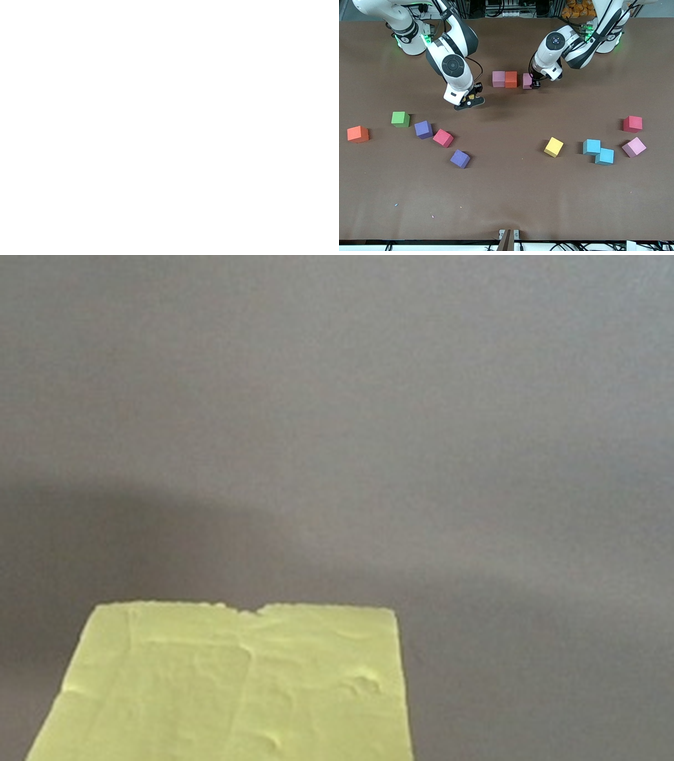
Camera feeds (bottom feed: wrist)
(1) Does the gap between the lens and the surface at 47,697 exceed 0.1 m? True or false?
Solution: true
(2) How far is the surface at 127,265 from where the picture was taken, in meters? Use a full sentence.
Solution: The camera is separated from the surface at 127,265 by 0.229 m.
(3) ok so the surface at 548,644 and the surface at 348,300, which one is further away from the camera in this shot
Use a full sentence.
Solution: In this photo, of the surface at 548,644 and the surface at 348,300, the more distant one is the surface at 548,644.
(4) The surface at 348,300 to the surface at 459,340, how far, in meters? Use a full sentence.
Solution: The distance of the surface at 348,300 from the surface at 459,340 is about 0.033 m.
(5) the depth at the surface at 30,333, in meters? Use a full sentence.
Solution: The surface at 30,333 lies at roughly 0.234 m from the camera.
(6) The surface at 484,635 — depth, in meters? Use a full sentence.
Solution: The surface at 484,635 appears at a camera distance of 0.272 m.
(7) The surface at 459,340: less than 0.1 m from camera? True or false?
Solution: false
